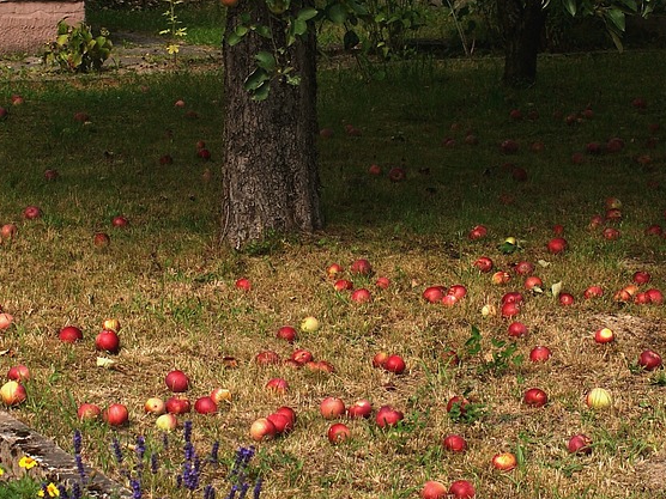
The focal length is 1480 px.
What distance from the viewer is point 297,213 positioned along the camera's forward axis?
7.02m

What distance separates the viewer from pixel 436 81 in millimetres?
11810

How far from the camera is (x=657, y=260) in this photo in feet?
22.6

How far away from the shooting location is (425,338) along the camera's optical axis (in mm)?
5727

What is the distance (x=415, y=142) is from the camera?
962 cm

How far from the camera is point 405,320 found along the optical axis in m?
5.95

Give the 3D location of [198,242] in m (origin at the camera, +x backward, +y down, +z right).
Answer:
(-7.05, -0.03, -0.64)

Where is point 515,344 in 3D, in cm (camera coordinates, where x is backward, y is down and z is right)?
(-564, 36, 69)

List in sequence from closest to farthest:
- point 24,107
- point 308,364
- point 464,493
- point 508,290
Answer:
1. point 464,493
2. point 308,364
3. point 508,290
4. point 24,107

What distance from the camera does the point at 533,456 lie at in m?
4.61

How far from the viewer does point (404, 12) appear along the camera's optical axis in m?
6.49

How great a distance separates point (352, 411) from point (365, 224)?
2.62 metres

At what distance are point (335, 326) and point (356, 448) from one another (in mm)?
1253

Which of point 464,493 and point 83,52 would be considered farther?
point 83,52

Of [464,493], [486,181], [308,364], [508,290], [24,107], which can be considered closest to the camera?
[464,493]

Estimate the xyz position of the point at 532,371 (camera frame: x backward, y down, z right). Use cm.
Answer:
(-540, 44, 72)

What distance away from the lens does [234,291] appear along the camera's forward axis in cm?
628

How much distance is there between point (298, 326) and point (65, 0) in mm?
8094

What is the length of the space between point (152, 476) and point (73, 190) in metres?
4.00

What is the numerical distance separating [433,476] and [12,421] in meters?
1.29

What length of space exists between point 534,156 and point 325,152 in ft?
4.25

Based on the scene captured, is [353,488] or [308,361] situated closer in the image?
[353,488]
